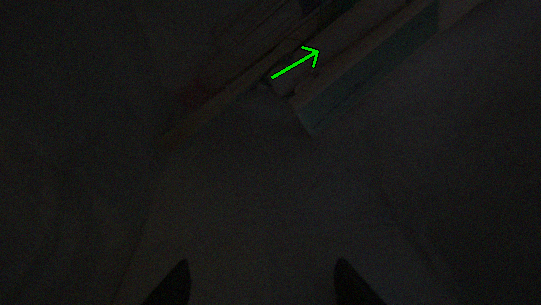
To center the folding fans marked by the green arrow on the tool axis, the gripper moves 1.8 inches right and 3.2 inches up.
